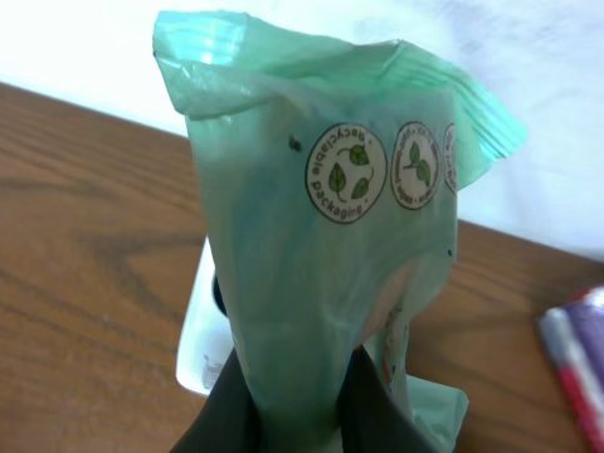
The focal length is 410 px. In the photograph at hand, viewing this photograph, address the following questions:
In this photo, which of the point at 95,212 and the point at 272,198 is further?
the point at 95,212

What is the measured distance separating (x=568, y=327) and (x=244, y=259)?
0.267m

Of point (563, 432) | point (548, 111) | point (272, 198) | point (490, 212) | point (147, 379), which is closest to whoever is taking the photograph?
point (272, 198)

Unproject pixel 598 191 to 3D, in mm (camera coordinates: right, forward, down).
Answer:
(199, 279, -23)

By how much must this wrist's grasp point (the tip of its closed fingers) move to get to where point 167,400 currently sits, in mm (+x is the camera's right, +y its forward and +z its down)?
(-67, 116, 57)

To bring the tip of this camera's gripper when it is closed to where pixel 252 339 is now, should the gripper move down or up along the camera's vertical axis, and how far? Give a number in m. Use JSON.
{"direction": "up", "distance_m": 0.017}

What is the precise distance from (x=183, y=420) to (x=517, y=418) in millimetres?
199

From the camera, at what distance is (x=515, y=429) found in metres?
0.249

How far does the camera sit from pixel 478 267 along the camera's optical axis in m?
0.307

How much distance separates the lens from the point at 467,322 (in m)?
0.280

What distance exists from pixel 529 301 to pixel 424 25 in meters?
0.210

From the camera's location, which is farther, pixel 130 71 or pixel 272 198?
pixel 130 71

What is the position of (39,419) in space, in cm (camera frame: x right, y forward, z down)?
(-12.8, 19.3, 9.4)

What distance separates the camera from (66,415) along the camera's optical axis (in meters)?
0.196

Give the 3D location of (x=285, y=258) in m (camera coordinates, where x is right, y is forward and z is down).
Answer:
(-0.003, 0.063, 0.005)

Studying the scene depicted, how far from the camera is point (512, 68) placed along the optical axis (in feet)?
0.714

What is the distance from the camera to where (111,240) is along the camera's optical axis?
249 millimetres

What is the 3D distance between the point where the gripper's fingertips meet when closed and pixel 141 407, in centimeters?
14.9

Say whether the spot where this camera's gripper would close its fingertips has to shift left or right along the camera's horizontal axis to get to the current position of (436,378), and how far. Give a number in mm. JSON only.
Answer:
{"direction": "right", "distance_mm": 86}

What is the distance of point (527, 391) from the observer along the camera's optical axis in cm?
26.4

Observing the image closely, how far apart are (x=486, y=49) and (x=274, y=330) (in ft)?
0.681

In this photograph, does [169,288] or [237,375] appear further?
[169,288]

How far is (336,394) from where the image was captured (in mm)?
73

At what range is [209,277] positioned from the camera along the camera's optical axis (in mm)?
178

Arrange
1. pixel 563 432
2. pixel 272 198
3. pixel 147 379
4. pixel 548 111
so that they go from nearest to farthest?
1. pixel 272 198
2. pixel 147 379
3. pixel 548 111
4. pixel 563 432

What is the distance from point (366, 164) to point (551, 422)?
27.3 cm

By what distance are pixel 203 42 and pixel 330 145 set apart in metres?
0.029
